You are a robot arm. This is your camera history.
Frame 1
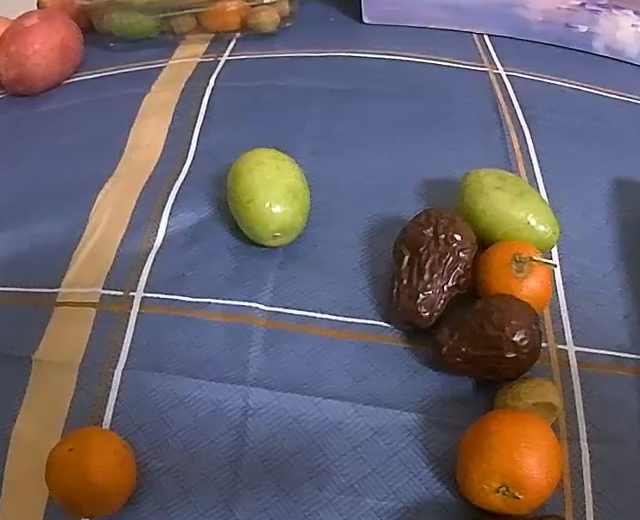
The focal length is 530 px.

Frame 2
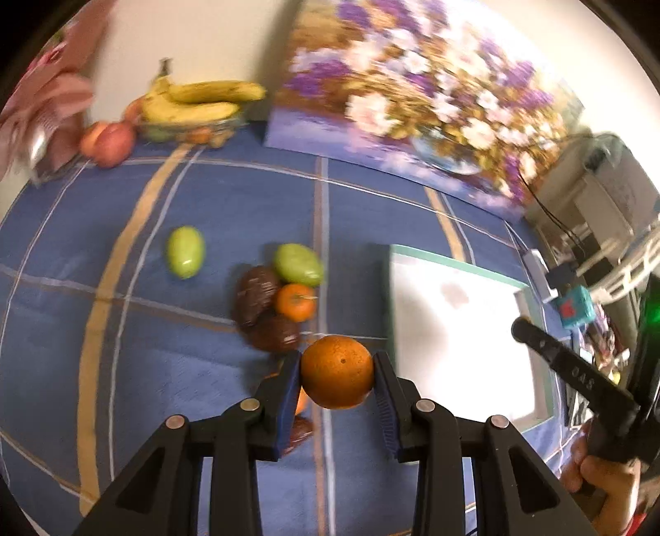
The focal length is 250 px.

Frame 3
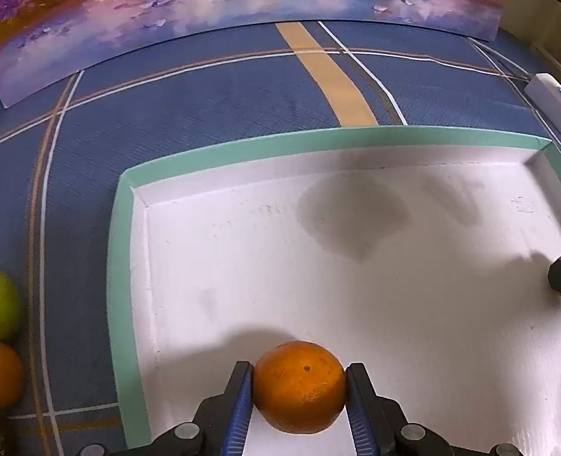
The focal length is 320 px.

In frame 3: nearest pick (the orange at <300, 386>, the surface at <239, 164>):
The orange at <300, 386>.
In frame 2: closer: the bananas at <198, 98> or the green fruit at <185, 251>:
The green fruit.
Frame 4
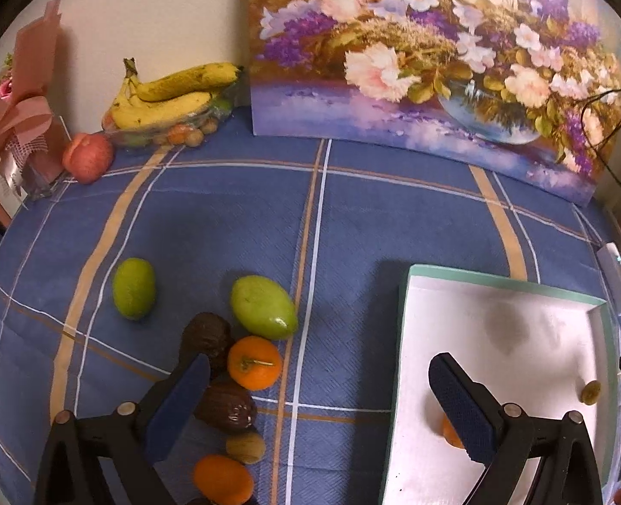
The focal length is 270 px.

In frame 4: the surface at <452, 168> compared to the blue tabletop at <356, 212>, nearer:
The blue tabletop at <356, 212>.
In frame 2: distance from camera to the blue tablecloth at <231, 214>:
267 millimetres.
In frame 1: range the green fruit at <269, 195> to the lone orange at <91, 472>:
140 millimetres.
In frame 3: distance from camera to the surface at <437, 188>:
177 millimetres.
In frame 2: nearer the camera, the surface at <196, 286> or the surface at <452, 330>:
The surface at <196, 286>.
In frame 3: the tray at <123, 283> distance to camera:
123 millimetres.
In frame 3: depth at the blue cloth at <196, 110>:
199 millimetres.
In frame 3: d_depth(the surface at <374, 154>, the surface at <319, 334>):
38 millimetres.
